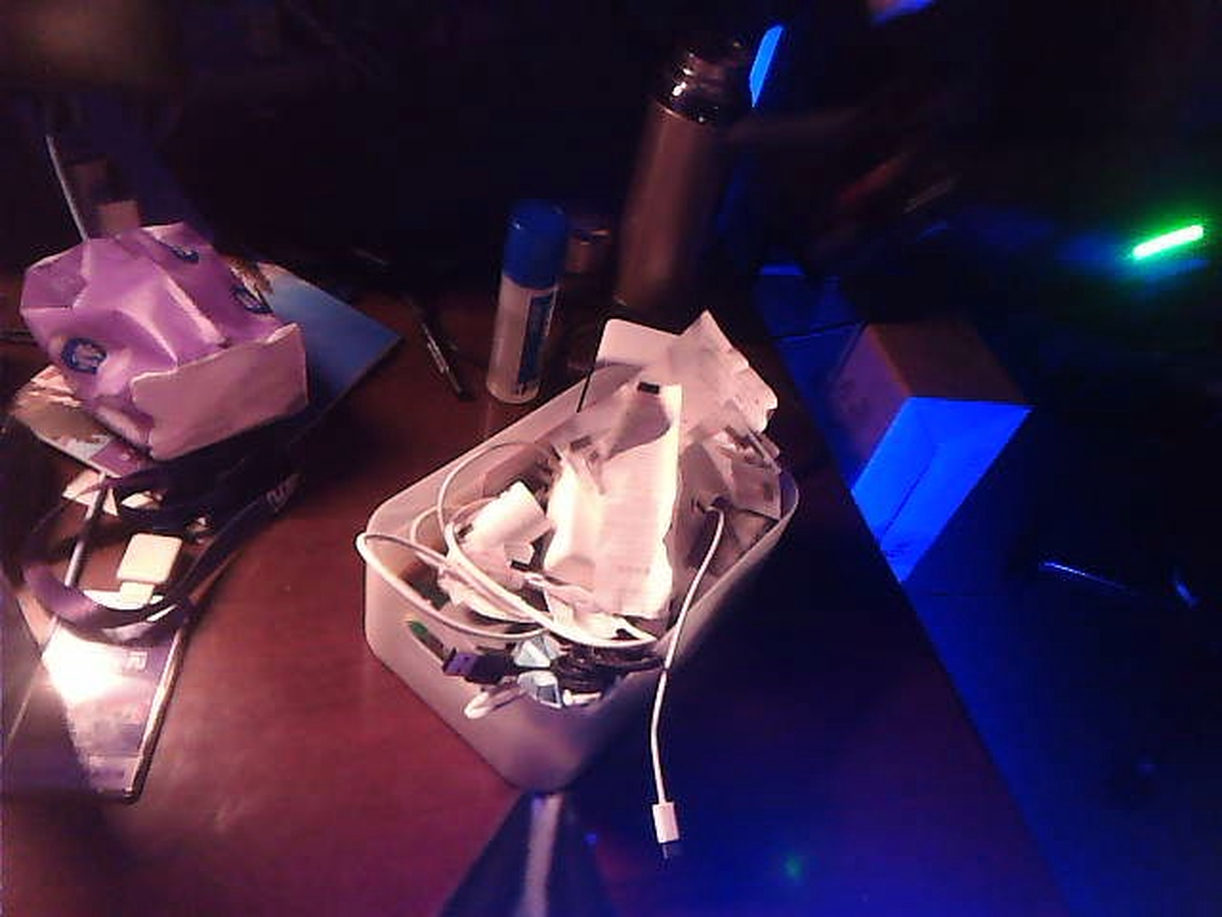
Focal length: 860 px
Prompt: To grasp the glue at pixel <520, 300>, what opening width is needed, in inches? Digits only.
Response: 1.5

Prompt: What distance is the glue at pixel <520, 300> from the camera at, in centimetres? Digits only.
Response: 55.6

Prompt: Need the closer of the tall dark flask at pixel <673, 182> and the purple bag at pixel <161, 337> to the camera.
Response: purple bag

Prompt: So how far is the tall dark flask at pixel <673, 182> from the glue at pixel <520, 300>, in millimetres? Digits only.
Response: 168

